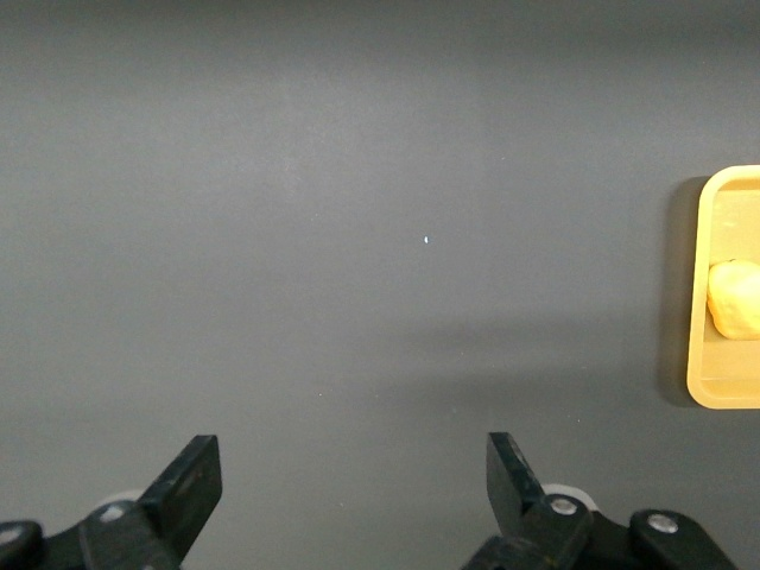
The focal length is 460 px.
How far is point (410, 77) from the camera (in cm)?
49.4
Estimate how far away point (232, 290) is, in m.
0.534
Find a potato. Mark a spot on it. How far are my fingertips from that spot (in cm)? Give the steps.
Where the fingertips would meet: pixel (354, 464), depth: about 16.4 cm
Potato: pixel (738, 297), depth: about 47.2 cm
Ahead = object depth - fingertip depth = 47.2 - 16.4 = 30.8 cm
Right of the fingertips: about 37.7 cm
Down from the fingertips: about -5.5 cm
Distance = sqrt(ahead^2 + right^2 + down^2) = sqrt(30.8^2 + 37.7^2 + (-5.5)^2) = 49.0 cm
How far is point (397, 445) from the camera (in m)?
0.556
